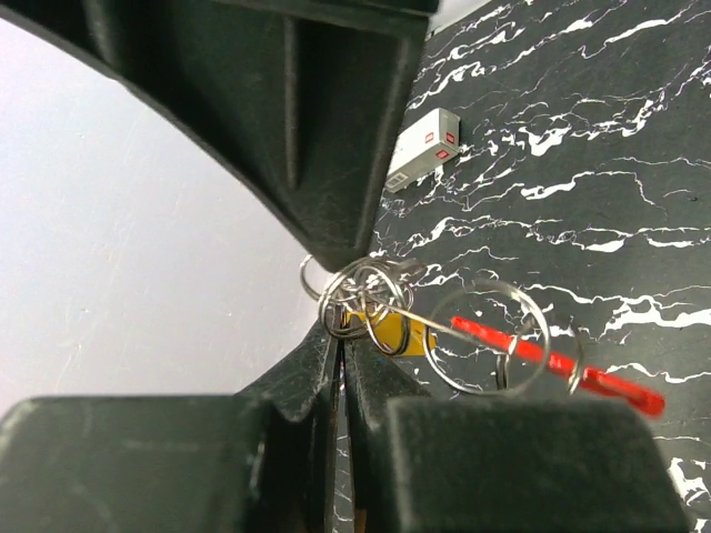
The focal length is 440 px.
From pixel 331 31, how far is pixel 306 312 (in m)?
0.561

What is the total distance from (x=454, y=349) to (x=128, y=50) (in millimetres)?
377

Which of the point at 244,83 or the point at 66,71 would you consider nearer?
the point at 244,83

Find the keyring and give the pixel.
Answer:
(556, 365)

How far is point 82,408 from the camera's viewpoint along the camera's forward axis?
3.4cm

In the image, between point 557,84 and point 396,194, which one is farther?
point 396,194

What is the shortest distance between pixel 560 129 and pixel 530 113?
0.047 meters

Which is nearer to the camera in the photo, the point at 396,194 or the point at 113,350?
the point at 113,350

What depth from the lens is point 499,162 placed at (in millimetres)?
448

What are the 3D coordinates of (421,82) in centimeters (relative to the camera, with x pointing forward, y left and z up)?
(62.4, -10.7, 26.9)

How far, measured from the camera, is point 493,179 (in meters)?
0.446

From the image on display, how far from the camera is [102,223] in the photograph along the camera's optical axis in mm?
503

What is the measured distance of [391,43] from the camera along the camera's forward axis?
0.082 metres

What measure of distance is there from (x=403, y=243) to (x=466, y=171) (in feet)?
0.365

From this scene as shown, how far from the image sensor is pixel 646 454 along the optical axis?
3.2cm

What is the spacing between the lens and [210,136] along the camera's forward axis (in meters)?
0.104

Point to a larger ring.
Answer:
(490,337)

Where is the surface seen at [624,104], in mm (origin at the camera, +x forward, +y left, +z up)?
(354, -228, 135)

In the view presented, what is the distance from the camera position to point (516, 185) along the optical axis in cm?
41.9
